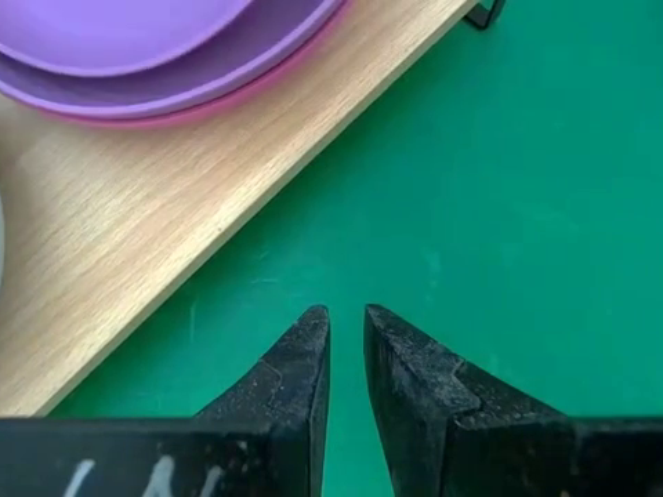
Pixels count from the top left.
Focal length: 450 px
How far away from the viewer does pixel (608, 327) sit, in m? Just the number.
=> 0.205
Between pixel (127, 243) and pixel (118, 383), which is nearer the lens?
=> pixel (127, 243)
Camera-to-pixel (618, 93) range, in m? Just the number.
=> 0.225
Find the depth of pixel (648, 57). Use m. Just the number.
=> 0.228
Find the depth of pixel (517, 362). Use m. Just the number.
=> 0.205
